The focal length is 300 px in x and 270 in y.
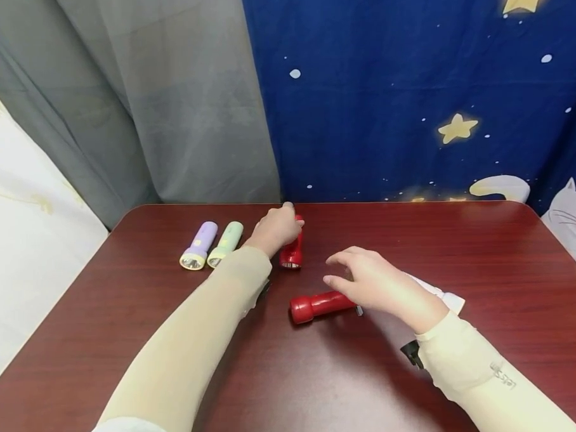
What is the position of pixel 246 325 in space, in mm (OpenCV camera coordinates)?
(-68, 203, 516)

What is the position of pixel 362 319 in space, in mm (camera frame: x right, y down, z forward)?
(128, 196, 501)

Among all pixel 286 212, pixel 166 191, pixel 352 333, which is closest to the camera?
pixel 352 333

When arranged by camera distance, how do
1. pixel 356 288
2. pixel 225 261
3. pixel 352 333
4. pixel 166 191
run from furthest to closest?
pixel 166 191, pixel 352 333, pixel 225 261, pixel 356 288

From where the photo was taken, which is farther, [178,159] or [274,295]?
[178,159]

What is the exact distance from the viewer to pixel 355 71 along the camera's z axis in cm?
50.3

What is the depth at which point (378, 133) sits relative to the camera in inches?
23.09

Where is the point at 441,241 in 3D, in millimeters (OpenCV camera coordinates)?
(335, 61, 620)

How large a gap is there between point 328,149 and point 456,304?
40.2cm

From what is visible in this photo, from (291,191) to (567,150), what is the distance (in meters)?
0.605

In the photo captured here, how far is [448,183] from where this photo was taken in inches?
26.48

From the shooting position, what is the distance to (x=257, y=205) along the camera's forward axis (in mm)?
748

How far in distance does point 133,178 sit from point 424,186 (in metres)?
0.721

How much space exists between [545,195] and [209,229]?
0.803 m

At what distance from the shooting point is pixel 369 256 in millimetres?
389

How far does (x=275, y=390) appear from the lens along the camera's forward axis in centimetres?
43.4

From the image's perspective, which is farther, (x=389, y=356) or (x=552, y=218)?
(x=552, y=218)

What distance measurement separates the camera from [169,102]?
23.95 inches

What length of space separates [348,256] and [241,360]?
0.246m

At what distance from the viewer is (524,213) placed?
0.650 metres

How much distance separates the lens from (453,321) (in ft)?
1.037

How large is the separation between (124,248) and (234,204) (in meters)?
0.253

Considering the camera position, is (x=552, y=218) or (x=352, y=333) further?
(x=552, y=218)
